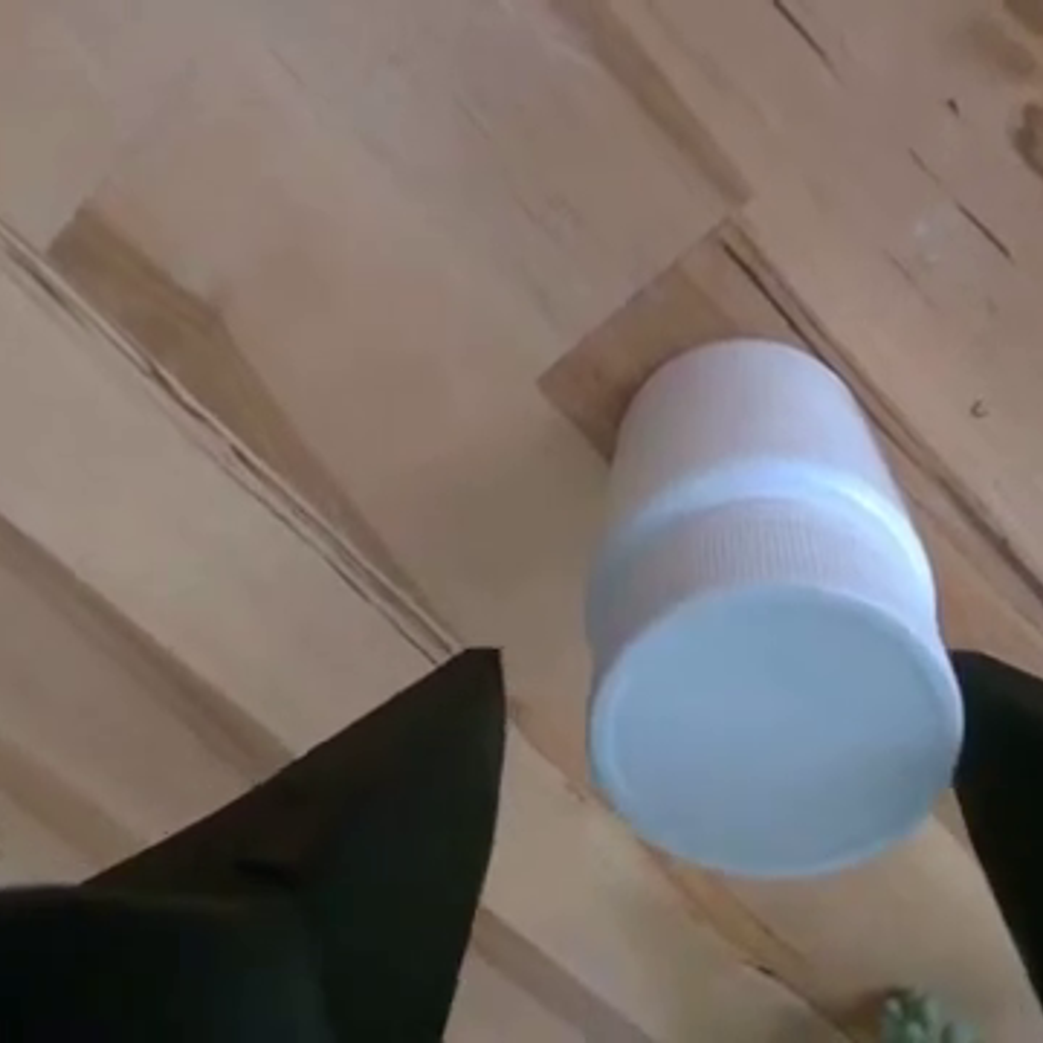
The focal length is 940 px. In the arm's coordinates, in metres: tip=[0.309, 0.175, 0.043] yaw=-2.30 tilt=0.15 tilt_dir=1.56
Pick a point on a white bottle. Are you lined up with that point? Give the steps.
White bottle: pixel (763, 627)
Where the gripper would land: (736, 683)
Offset right in the picture ≈ 0.003 m
Offset up in the picture ≈ 0.020 m
Picture right, in the arm's axes = (cos(yaw), sin(yaw)) = (cos(-2.30), sin(-2.30)) = (-0.666, -0.746)
Picture up, in the arm's axes = (-sin(yaw), cos(yaw)) = (0.746, -0.666)
Move = offset right × picture right + offset up × picture up = 0.003 × (-0.666, -0.746) + 0.020 × (0.746, -0.666) = (0.013, -0.016) m
Goal = tip + move = (0.309, 0.175) + (0.013, -0.016) = (0.322, 0.159) m
Length of the move = √(0.013² + (-0.016)²) = 0.021 m
Lined up (within 0.02 m)? 0.021 ≥ 0.02, so no
